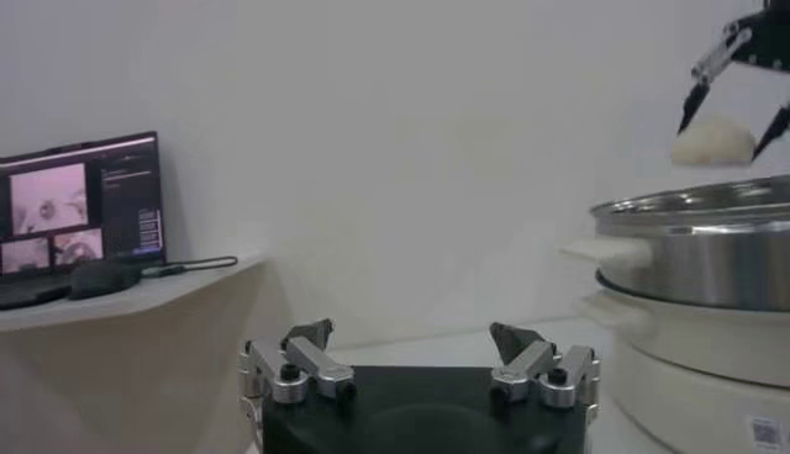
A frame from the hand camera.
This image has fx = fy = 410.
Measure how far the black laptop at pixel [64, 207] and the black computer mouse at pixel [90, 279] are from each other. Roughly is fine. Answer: 391 millimetres
